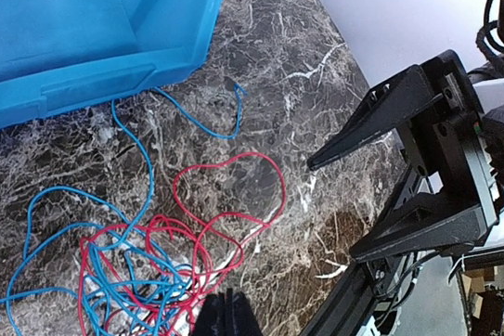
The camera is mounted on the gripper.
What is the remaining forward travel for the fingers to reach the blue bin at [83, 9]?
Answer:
19.3 centimeters
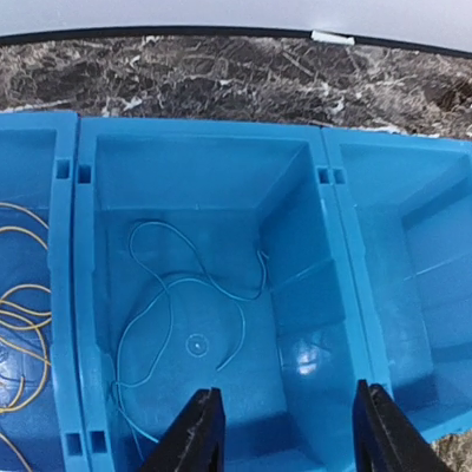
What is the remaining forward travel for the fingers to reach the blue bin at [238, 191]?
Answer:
22.0 centimeters
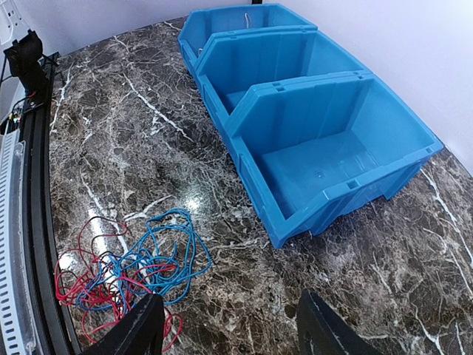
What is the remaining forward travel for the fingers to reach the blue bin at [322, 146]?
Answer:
29.9 centimeters
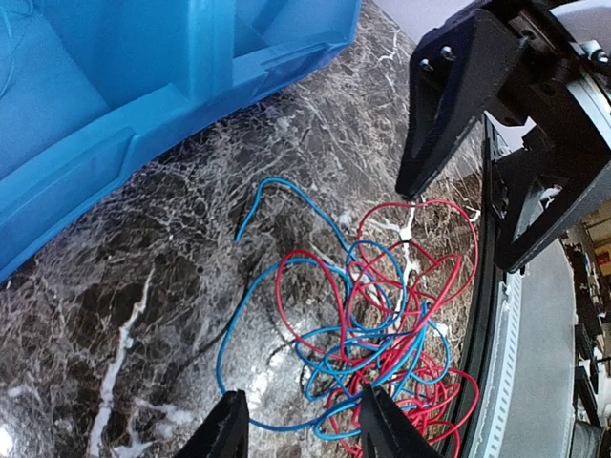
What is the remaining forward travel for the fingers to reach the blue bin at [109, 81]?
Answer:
9.4 centimeters
